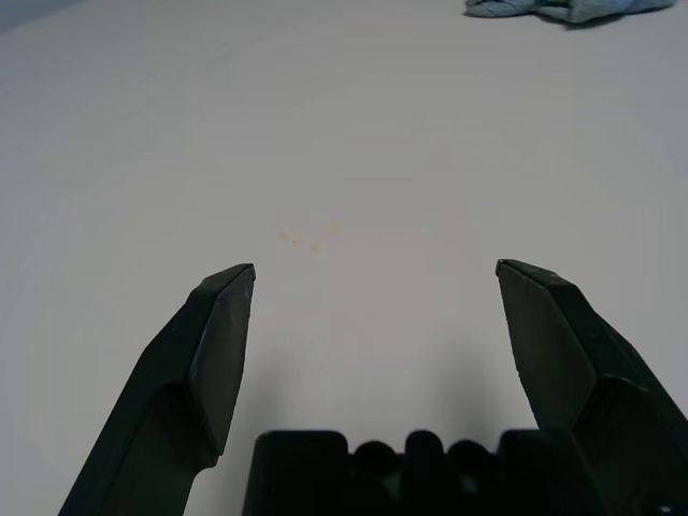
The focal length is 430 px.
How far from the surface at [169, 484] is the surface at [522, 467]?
Around 2.4 inches.

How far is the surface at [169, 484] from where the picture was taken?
Around 3.0 inches.

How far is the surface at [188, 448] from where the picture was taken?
Around 3.3 inches.

